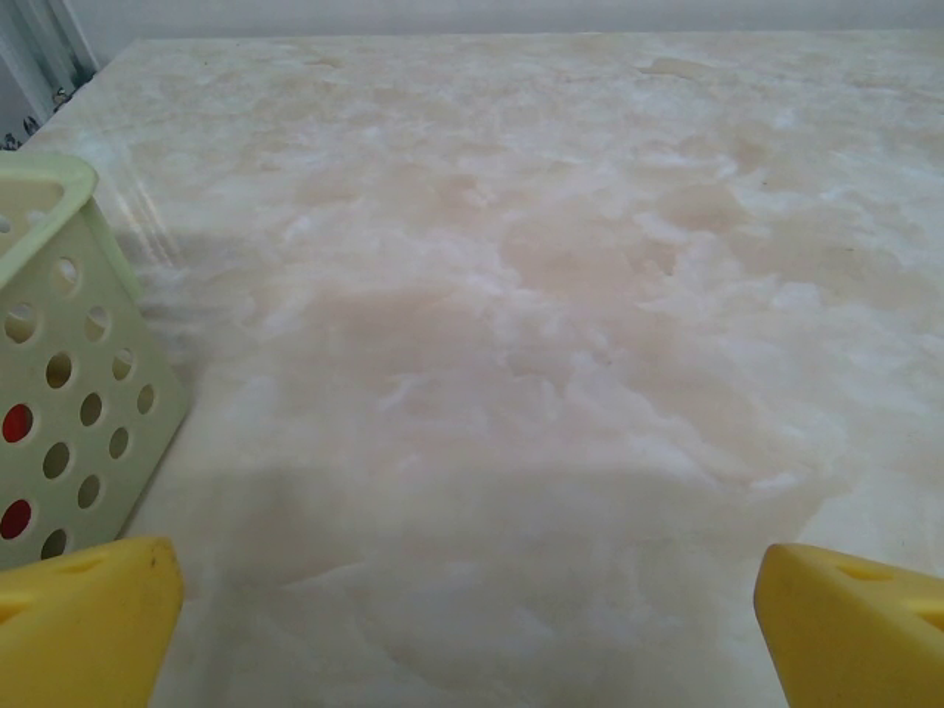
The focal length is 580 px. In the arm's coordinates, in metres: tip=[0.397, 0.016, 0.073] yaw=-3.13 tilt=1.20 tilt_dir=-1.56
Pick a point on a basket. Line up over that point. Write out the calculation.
Basket: pixel (67, 384)
Going straight down, the gripper lands at: (466, 674)
Offset right in the image ≈ -0.096 m
Offset up in the image ≈ 0.050 m
Image right, in the arm's axes = (cos(yaw), sin(yaw)) = (cos(-3.13), sin(-3.13)) = (-1.000, -0.012)
Image up, in the arm's axes = (-sin(yaw), cos(yaw)) = (0.012, -1.000)
Move = offset right × image right + offset up × image up = -0.096 × (-1.000, -0.012) + 0.050 × (0.012, -1.000) = (0.097, -0.049) m
Goal = tip + move = (0.397, 0.016) + (0.097, -0.049) = (0.494, -0.033) m
Distance to move = √(0.097² + (-0.049)²) = 0.109 m
Lined up already (within 0.02 m)? 0.109 ≥ 0.02, so no
